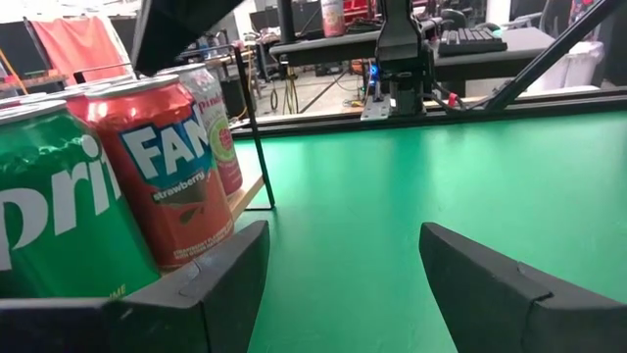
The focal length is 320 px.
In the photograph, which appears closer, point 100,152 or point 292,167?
point 100,152

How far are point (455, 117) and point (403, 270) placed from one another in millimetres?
367

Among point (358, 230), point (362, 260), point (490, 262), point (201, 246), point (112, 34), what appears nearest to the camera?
point (490, 262)

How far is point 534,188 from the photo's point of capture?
1.056 ft

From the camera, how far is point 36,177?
12.6cm

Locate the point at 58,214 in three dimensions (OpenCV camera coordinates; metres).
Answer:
(-0.109, 0.015, 0.133)

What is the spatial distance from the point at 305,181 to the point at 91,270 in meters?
0.287

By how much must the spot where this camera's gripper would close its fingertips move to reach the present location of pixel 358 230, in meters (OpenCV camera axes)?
(0.030, 0.030, 0.195)

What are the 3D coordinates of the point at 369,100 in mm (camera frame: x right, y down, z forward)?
(114, -168, 675)

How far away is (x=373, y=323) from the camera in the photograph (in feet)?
0.683

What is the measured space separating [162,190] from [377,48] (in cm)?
42.1

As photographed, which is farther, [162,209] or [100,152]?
[162,209]

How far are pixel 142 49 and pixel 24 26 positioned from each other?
5.025m

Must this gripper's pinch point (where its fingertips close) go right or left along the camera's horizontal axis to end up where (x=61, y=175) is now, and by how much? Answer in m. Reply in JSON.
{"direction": "left", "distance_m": 0.118}

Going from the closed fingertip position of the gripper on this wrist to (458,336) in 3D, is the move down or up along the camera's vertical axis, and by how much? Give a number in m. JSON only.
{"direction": "down", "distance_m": 0.022}

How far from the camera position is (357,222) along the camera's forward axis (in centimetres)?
31.8

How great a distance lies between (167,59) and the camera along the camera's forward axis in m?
0.178

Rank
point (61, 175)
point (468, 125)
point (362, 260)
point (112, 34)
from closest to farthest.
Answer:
point (61, 175), point (362, 260), point (468, 125), point (112, 34)

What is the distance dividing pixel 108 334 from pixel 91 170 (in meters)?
0.136

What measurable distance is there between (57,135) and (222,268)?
11.7cm

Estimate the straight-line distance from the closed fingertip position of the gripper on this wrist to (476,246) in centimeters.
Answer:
4.2

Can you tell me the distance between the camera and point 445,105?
1.760 feet

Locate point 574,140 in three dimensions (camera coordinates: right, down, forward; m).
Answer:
(0.334, -0.050, 0.406)

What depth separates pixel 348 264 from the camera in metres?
0.265

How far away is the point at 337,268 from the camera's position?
0.263 metres

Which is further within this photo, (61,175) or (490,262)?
(61,175)

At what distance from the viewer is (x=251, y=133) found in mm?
632
